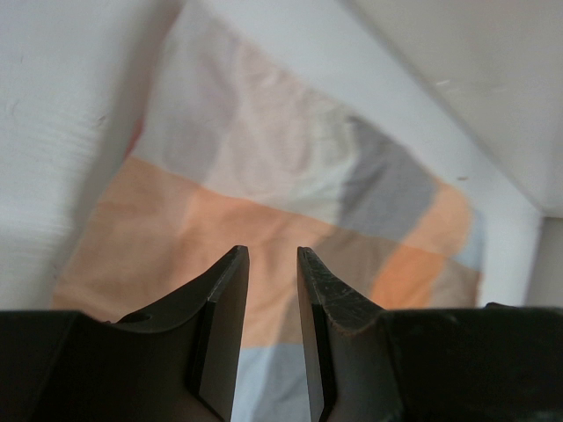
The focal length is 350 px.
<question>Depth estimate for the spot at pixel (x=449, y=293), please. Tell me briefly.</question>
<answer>It's 40.4 cm away.</answer>
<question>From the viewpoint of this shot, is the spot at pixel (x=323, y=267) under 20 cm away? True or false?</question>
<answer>true</answer>
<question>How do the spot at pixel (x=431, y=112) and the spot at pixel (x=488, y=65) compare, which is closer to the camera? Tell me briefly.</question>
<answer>The spot at pixel (x=488, y=65) is in front.</answer>
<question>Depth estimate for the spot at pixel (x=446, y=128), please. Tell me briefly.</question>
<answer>Its depth is about 40.4 cm.</answer>
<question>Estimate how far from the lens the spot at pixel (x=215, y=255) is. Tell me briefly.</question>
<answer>Maybe 20.5 cm.</answer>
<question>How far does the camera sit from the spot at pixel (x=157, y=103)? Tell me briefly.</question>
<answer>The spot at pixel (x=157, y=103) sits about 19.0 cm away.</answer>
